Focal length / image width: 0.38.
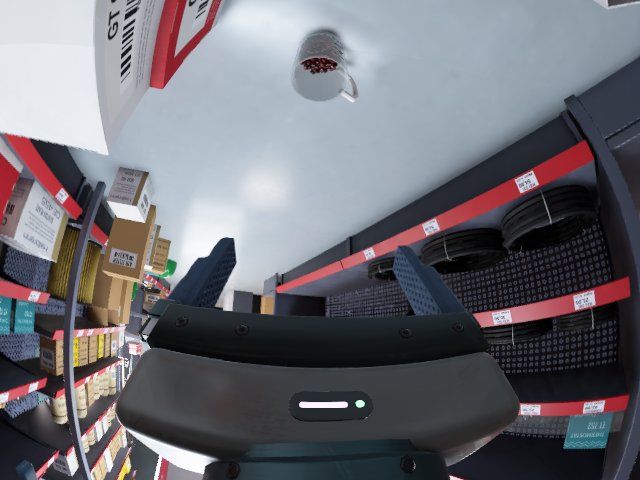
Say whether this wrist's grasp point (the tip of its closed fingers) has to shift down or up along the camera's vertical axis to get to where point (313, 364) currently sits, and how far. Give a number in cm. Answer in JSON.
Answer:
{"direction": "down", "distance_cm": 2.3}

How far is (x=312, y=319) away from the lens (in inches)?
2.92

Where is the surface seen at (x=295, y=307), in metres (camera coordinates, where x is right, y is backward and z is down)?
(-0.206, -1.979, 0.566)

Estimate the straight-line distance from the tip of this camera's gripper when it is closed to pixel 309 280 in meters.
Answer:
1.244

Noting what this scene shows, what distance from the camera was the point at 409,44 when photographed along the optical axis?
0.986ft

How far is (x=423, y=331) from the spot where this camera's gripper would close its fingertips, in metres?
0.102

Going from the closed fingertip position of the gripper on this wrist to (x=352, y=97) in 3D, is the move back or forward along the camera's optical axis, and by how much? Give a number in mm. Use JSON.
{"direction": "forward", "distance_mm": 167}

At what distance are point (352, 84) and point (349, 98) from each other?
0.054 m

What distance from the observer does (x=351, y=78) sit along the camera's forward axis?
0.354 m

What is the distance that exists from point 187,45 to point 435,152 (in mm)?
598

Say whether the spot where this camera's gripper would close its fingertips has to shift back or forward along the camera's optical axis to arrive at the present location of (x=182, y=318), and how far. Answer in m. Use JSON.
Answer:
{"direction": "back", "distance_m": 0.097}

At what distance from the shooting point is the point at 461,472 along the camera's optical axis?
15.67 inches

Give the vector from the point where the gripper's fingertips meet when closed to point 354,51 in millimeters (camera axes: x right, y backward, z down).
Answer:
(62, -165, -336)

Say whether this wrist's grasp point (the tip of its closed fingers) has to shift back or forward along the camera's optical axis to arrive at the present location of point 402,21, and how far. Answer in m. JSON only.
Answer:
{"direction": "forward", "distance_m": 0.097}

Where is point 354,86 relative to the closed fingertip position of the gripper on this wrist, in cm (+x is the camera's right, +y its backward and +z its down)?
(6.1, -18.8, -26.9)

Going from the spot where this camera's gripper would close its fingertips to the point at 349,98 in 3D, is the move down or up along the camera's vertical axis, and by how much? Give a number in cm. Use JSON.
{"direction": "up", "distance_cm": 22.9}

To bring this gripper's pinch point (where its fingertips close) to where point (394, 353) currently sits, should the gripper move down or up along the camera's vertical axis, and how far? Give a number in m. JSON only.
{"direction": "down", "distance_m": 0.023}

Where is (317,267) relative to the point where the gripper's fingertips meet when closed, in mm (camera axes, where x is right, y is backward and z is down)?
(-12, -1255, 151)

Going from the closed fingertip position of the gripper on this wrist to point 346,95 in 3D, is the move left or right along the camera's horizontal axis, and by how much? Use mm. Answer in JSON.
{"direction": "right", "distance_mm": 43}

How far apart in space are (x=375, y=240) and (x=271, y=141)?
590 mm
